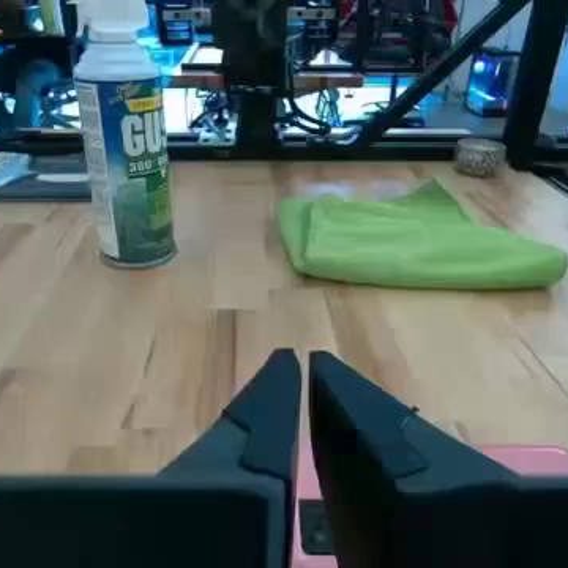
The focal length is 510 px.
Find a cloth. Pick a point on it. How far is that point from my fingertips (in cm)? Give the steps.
Where the fingertips would meet: pixel (306, 378), depth ≈ 11.0 cm
Cloth: pixel (404, 243), depth ≈ 46.1 cm
Forward = object depth - fingertip depth = 46.1 - 11.0 = 35.1 cm
Right of the fingertips ≈ 12.1 cm
Down from the fingertips ≈ -6.0 cm
Straight-line distance = sqrt(forward^2 + right^2 + down^2) = sqrt(35.1^2 + 12.1^2 + (-6.0)^2) = 37.6 cm
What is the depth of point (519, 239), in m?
0.448
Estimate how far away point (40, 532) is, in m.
0.035
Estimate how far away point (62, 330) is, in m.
0.370
